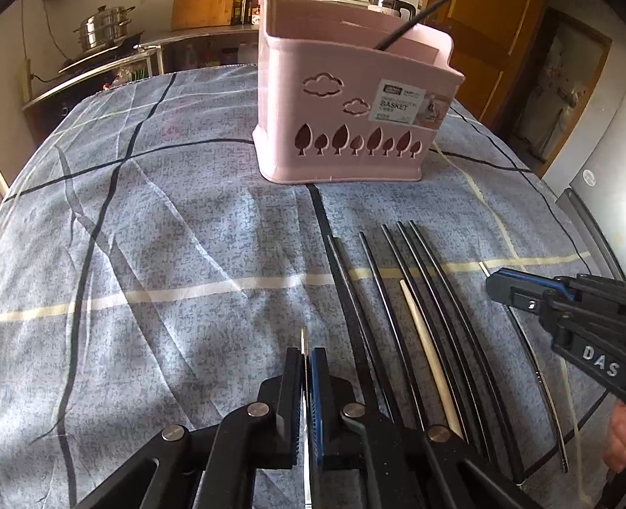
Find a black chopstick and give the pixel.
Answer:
(422, 17)

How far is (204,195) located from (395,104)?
0.492 ft

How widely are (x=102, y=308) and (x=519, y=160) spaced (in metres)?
0.542

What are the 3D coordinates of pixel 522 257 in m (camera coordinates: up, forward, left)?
(0.003, 0.194, -0.188)

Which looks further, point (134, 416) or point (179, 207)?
point (179, 207)

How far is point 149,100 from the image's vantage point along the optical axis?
29.6 cm

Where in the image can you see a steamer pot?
[105,26]

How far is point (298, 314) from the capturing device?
5.44 inches

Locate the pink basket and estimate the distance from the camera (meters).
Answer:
(346,107), 0.165 meters

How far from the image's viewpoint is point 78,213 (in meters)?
0.159

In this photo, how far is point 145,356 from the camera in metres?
0.111

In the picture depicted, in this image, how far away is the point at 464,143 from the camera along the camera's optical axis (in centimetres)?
31.4

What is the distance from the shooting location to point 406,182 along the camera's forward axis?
223 millimetres

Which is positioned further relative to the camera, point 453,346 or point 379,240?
point 379,240

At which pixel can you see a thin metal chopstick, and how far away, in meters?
[302, 334], 0.132 meters

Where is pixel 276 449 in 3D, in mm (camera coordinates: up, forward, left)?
(-55, 63, 10)

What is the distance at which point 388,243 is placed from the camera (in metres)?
0.179

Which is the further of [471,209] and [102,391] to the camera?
[471,209]

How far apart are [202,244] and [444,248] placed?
0.165m

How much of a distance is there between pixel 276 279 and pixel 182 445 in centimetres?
10.2

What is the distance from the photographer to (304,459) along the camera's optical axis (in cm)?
9.3
